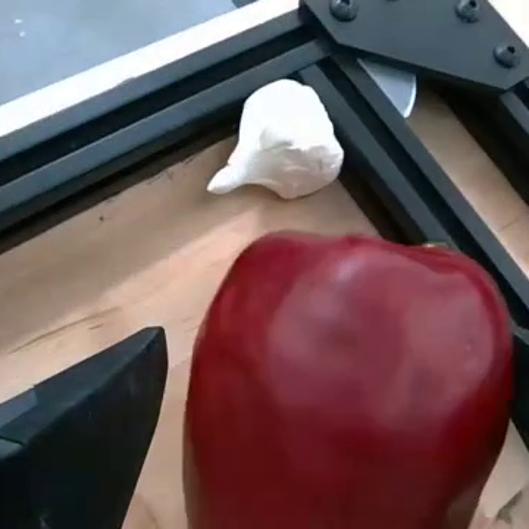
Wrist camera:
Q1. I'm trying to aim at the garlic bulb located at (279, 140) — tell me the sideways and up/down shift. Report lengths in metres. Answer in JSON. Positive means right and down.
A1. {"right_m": -0.016, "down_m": -0.042}

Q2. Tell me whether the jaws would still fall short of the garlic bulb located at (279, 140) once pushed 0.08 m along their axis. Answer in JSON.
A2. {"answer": false}

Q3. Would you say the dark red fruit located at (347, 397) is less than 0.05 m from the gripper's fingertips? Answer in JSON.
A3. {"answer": true}

